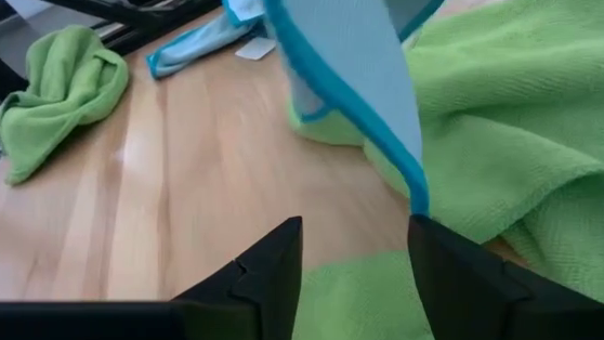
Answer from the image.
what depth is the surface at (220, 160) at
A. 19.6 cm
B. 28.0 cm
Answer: B. 28.0 cm
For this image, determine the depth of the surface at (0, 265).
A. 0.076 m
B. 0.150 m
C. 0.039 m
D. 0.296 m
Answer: D. 0.296 m
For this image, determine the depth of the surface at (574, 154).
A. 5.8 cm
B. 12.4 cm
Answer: B. 12.4 cm
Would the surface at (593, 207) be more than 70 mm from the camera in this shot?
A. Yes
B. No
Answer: A. Yes
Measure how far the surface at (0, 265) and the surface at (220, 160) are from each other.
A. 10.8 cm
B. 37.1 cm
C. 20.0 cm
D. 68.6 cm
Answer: C. 20.0 cm
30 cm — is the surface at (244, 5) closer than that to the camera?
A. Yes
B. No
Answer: B. No
